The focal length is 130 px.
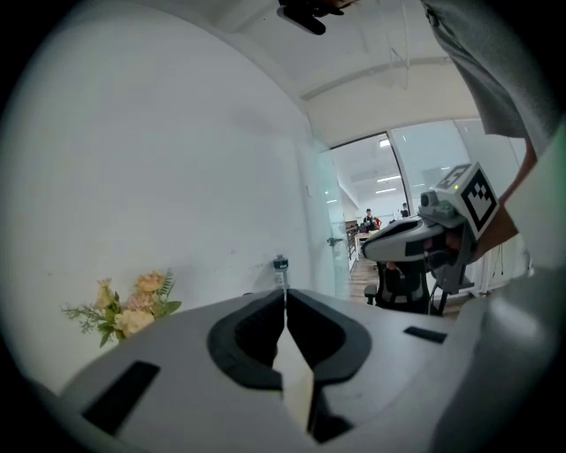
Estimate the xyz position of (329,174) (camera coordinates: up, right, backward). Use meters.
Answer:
(0.629, 0.568, -1.551)

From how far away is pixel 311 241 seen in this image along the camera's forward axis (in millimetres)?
989

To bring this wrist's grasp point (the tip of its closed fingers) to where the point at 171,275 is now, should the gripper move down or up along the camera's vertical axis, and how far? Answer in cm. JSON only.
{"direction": "down", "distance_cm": 5.1}

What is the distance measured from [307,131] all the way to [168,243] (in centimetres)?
161.5

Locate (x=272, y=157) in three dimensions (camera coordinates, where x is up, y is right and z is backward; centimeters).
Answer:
(39.9, -6.5, -73.8)

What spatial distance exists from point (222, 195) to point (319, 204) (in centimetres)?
95.4

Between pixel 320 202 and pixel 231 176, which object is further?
pixel 320 202

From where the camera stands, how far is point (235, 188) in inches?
20.10

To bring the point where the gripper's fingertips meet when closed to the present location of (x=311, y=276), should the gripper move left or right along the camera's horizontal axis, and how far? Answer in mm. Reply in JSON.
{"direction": "right", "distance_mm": 195}

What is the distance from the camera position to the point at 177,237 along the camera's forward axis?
1.057ft

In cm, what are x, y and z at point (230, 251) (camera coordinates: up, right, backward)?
(-9.6, -19.3, -45.7)

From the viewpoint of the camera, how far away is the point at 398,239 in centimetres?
13.4

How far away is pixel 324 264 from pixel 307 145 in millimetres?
1162

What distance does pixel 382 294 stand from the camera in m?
0.959

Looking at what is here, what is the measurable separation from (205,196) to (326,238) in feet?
3.677

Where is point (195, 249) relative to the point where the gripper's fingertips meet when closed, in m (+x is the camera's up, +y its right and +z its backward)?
(-0.023, -0.277, -0.252)

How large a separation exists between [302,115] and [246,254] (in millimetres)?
1639

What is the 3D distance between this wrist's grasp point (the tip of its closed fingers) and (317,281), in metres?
1.009

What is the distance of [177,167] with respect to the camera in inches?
13.10

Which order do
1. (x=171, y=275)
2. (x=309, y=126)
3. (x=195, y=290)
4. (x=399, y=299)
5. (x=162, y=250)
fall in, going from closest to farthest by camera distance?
(x=171, y=275) < (x=162, y=250) < (x=195, y=290) < (x=399, y=299) < (x=309, y=126)

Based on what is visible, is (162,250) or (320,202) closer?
(162,250)

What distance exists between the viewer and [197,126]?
38.5 centimetres

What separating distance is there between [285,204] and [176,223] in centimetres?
56.3

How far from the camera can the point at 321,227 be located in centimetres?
118.5

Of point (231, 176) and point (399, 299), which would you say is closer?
point (231, 176)

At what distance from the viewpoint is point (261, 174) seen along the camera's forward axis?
2.105 ft

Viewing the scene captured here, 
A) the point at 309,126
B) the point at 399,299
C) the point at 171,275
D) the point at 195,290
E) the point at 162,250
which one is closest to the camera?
the point at 171,275
